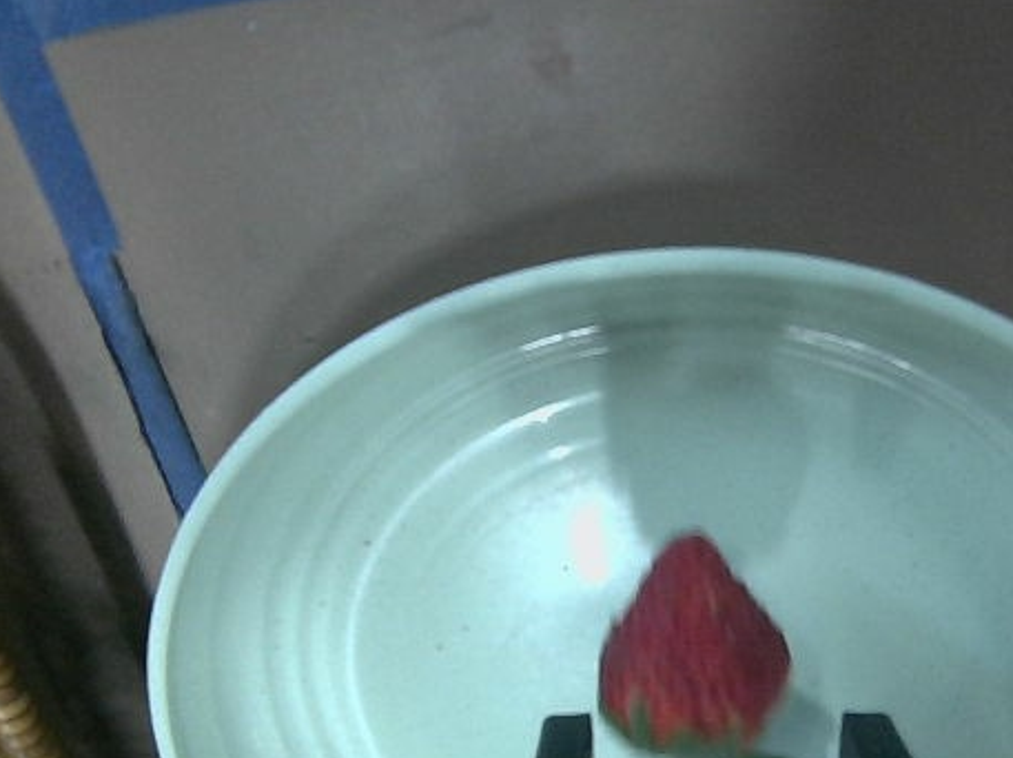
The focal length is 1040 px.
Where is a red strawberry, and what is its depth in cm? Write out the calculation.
Location: (697, 661)
Endpoints: (645, 745), (744, 587)
Span in the image = √((744 - 645)² + (745 - 587)²) = 186 px
Physical span ≈ 3.1 cm
Depth = focal length · physical span / span in the image = 1040 · 3.1 / 186 = 17.3 cm
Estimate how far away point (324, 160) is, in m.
0.160
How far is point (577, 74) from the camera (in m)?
0.153
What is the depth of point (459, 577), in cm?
19.2
